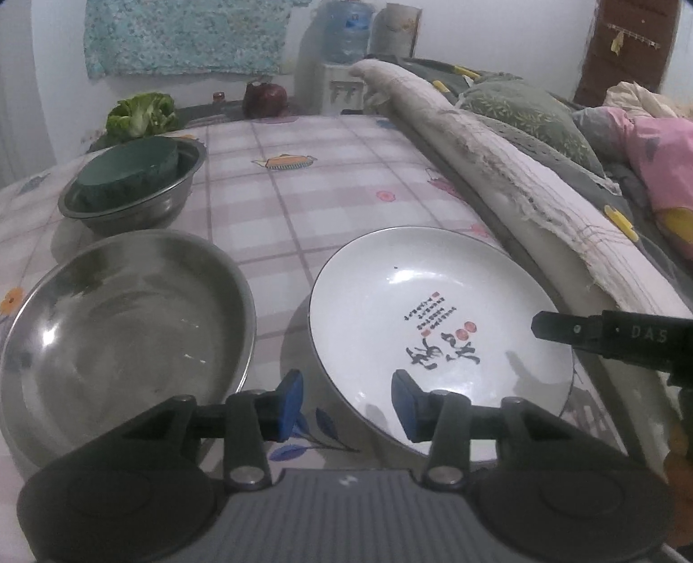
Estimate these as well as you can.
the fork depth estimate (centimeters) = Not visible.
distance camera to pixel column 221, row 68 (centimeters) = 161.0
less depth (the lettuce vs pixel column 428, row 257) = pixel column 428, row 257
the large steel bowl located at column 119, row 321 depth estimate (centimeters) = 20.6
